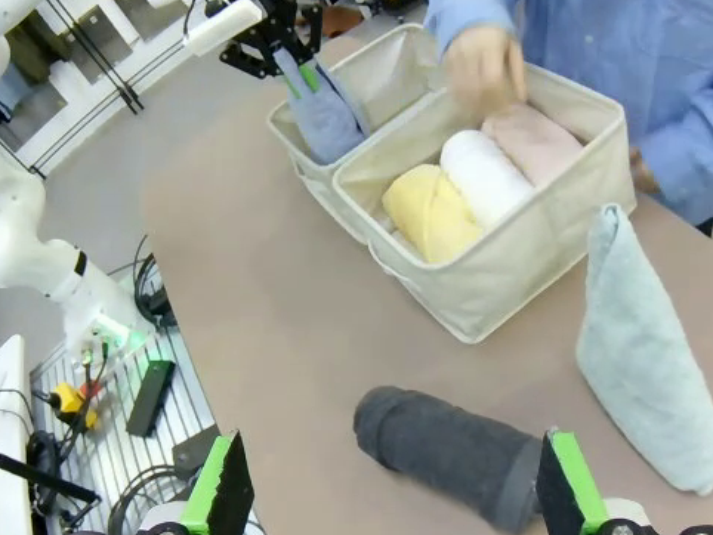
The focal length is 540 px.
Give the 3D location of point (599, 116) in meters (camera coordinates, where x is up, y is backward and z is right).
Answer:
(0.172, -0.538, 0.267)

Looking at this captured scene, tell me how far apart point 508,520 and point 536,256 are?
264 mm

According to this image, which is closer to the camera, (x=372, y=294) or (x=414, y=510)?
(x=414, y=510)

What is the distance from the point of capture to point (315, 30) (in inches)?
21.08

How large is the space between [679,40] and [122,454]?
1070mm

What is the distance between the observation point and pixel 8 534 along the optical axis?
2.595ft

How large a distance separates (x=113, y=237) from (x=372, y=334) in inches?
102.42

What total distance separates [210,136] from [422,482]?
0.88 metres

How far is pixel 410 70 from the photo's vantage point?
834 millimetres

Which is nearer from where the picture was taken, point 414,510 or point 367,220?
point 414,510

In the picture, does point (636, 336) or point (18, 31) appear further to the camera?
point (18, 31)

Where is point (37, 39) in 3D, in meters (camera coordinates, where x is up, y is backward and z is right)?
(1.758, -3.321, -2.423)

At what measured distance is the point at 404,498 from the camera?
0.50m

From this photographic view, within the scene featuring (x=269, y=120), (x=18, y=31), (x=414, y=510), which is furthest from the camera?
(x=18, y=31)

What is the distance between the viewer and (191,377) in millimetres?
926

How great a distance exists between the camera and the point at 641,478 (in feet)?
1.36

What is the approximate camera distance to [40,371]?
112.1cm

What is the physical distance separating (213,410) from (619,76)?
66.9cm

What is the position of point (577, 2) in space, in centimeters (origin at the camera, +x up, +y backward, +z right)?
(32.5, -55.6, 26.1)

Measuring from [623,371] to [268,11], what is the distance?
1.549 feet

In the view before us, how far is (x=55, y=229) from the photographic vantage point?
3.31 metres

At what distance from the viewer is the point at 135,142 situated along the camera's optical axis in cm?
348.7

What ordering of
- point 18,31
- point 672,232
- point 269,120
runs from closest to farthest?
point 672,232 < point 269,120 < point 18,31
